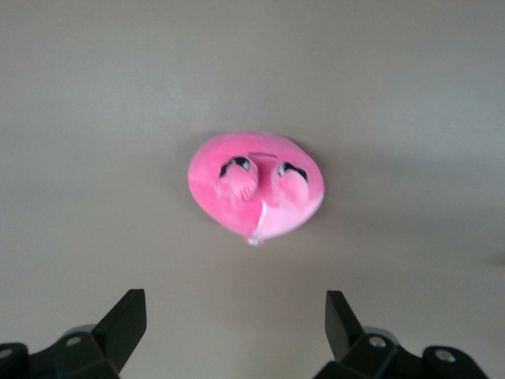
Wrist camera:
Operator: how far do the fingers have to go forward to get to the black eye at (286, 166)
Give it in inches.
Robot: I'd say 7.1 inches.
Operator: Test item: indicate whether the pink toy is located left or right of the gripper.
Robot: My answer: right.
Operator: Left/right offset of the black eye at (286, 166) with respect to the end effector (inches)?
Robot: Best guess: 1.8 inches right.
Operator: What is the remaining forward travel for the fingers to reach the pink toy (inches)?
Robot: It's 6.8 inches.
